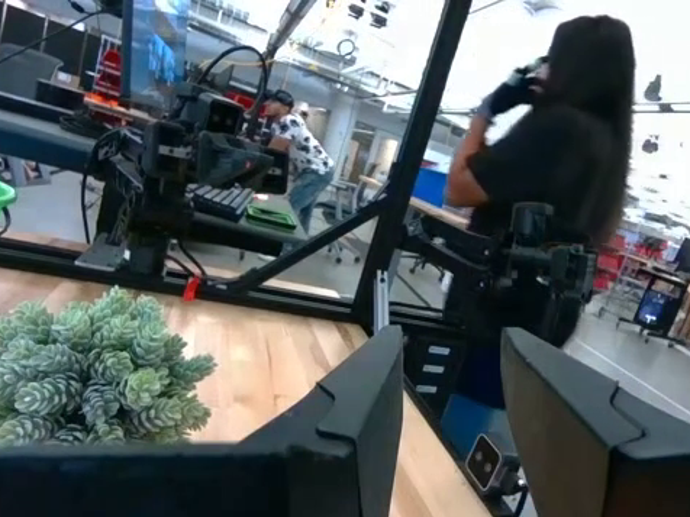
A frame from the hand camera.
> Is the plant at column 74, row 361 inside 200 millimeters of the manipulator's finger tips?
no
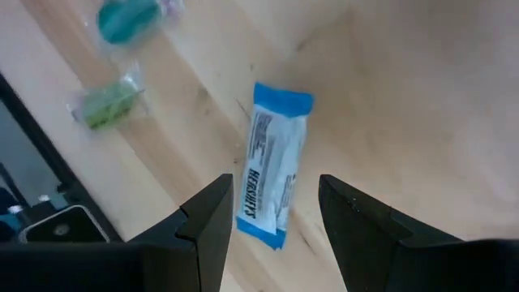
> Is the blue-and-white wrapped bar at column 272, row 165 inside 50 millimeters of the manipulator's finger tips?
yes
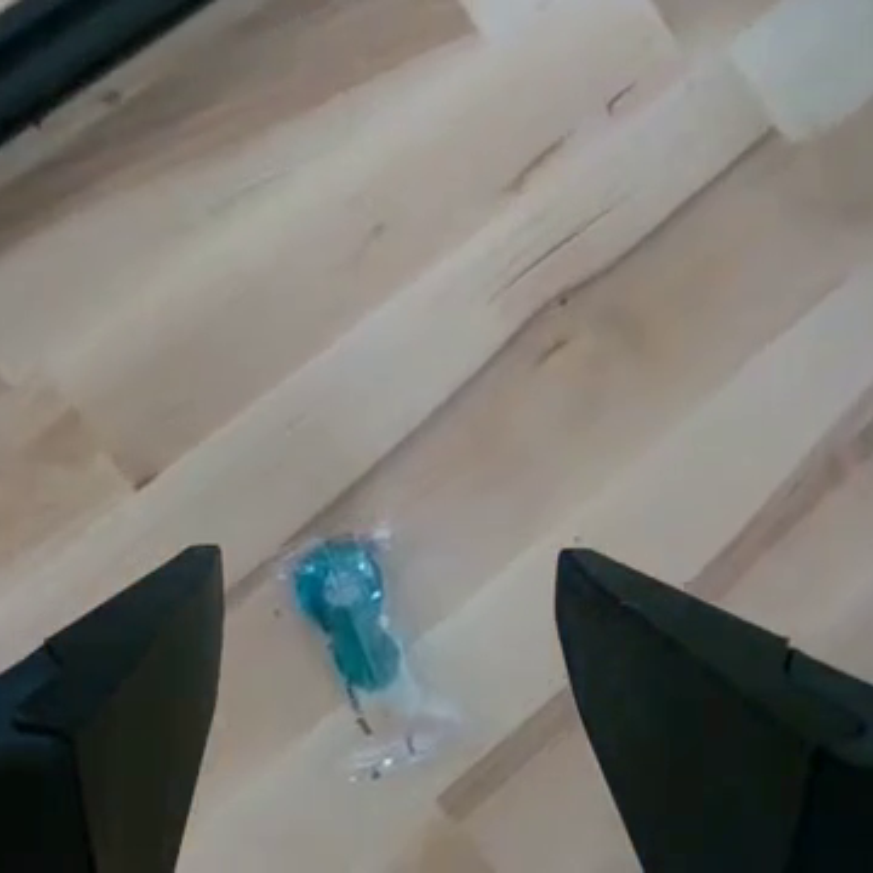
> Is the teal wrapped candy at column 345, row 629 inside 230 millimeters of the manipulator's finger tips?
yes
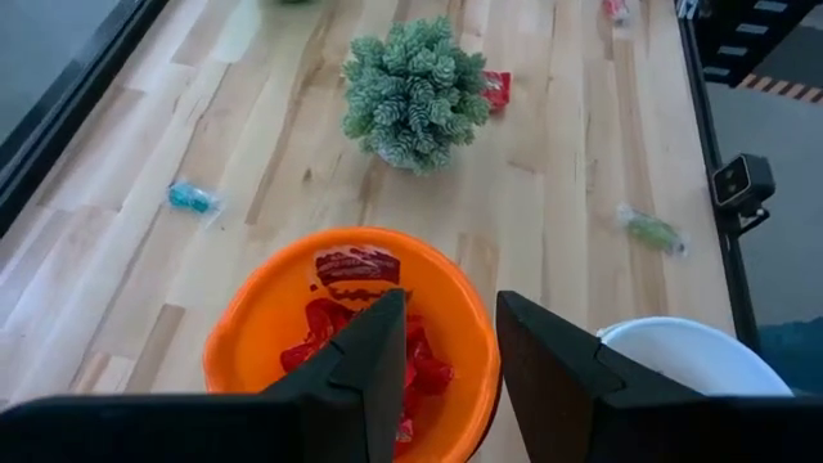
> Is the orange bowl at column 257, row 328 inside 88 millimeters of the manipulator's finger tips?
no
